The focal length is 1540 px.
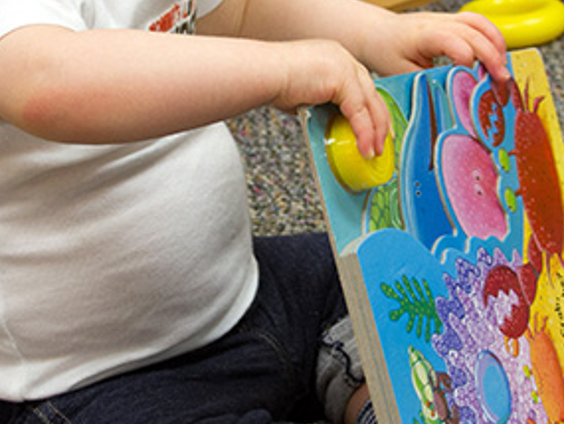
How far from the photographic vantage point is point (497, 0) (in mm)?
1356

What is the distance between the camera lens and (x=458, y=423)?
687 millimetres

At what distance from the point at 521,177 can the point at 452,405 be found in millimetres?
167

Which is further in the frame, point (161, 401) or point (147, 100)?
point (161, 401)

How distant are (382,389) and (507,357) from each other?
115 millimetres

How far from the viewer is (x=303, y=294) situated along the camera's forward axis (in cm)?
86

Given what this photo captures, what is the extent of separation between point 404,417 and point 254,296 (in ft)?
0.64

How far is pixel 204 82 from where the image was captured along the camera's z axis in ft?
2.12

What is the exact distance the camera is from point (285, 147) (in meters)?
1.17

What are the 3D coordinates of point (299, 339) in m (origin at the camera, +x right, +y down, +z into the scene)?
(0.01, 0.07, 0.84)

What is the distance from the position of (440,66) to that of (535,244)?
4.2 inches

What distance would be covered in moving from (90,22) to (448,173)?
0.19m

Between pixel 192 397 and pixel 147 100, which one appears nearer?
pixel 147 100

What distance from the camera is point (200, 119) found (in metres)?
0.66

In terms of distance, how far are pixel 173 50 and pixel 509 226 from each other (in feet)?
0.74

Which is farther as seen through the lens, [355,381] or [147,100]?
[355,381]

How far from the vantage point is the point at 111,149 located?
0.76 metres

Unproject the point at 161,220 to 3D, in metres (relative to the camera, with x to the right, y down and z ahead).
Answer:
(-0.06, 0.00, 0.77)

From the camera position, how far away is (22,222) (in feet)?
2.46

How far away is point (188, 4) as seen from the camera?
31.6 inches

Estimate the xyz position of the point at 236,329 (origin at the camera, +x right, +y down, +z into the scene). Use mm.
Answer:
(-24, 62, 820)
